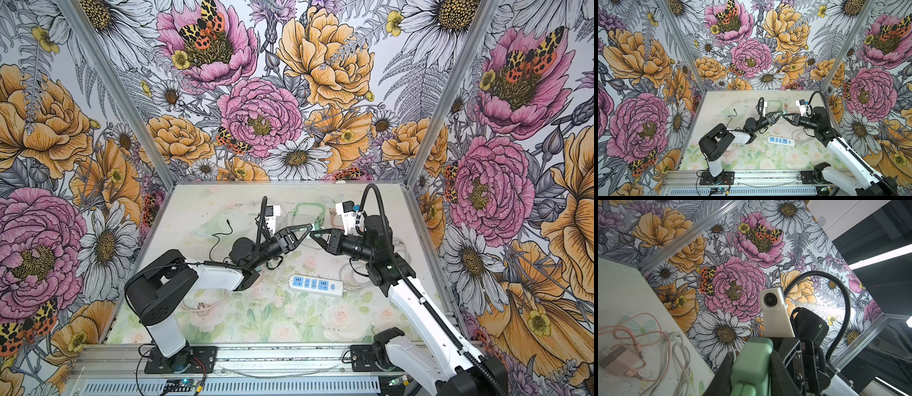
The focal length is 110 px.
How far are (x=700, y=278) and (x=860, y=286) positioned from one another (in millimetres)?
951

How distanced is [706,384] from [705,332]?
0.743 ft

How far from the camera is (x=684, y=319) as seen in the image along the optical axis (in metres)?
0.596

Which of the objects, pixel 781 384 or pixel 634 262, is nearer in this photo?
pixel 781 384

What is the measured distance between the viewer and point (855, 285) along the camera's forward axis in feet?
2.307

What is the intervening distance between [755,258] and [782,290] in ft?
1.653

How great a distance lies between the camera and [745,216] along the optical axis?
63.5cm

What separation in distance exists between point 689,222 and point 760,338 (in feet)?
2.281

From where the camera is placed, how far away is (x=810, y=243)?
2.239 feet

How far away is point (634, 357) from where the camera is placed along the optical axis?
250 millimetres

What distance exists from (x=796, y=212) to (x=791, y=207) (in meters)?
0.042

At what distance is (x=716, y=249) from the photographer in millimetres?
622

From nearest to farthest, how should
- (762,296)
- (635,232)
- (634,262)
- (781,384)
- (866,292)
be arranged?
(781,384) → (762,296) → (635,232) → (634,262) → (866,292)

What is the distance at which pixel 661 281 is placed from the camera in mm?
594

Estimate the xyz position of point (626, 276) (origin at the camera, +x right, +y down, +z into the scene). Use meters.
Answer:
(-0.505, -0.080, 0.428)

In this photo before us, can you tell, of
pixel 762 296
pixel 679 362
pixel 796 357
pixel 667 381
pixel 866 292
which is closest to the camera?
pixel 796 357

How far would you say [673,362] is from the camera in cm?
38.3

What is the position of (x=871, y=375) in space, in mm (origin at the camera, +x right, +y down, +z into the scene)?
(758, 470, 763)

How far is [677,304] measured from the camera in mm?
597

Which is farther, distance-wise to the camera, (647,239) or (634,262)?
(634,262)

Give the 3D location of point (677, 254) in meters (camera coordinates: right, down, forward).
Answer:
(-0.427, -0.222, 0.604)

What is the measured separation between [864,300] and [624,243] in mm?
1249
